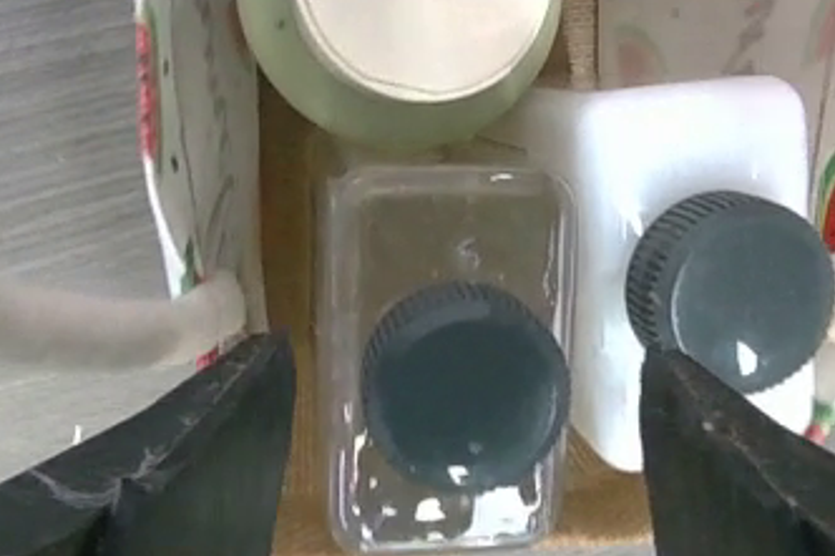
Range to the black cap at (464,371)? 16.2 centimetres
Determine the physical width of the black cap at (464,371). 3.4 centimetres
